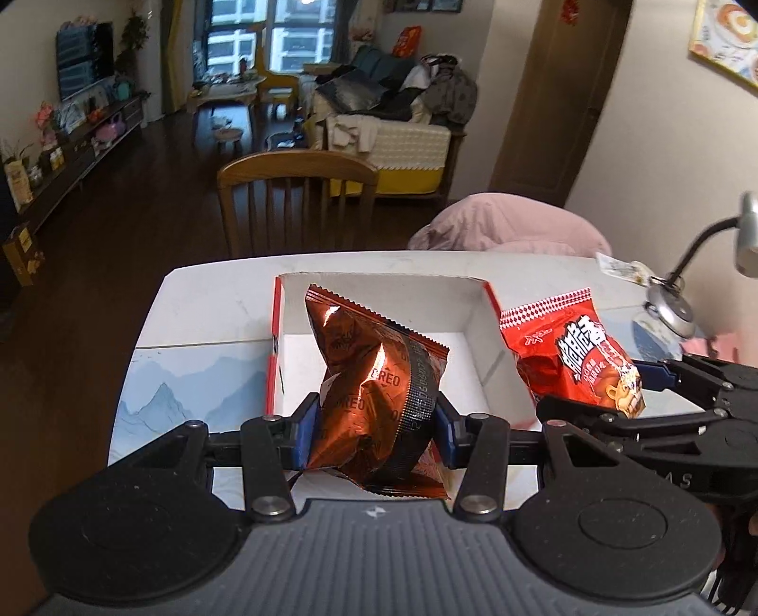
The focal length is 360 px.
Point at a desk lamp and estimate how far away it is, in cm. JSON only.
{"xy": [667, 302], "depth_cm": 67.1}
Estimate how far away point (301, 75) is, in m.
3.689
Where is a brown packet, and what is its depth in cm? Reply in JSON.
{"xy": [385, 371], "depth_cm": 13.2}
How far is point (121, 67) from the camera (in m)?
2.459
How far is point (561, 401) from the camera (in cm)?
17.2
